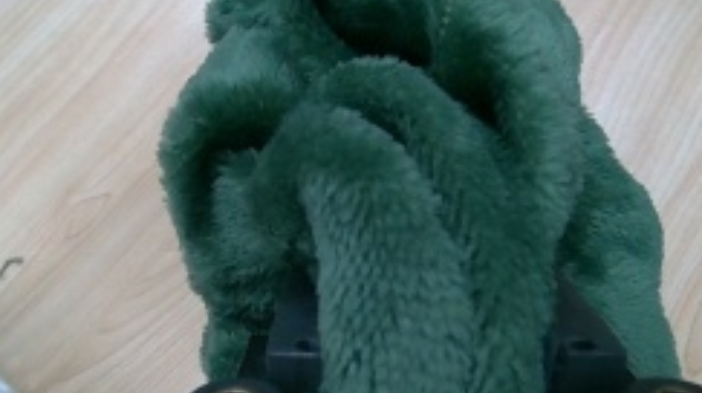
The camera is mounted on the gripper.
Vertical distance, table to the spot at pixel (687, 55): 0.0 cm
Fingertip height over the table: 17.2 cm
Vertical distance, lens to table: 28.2 cm
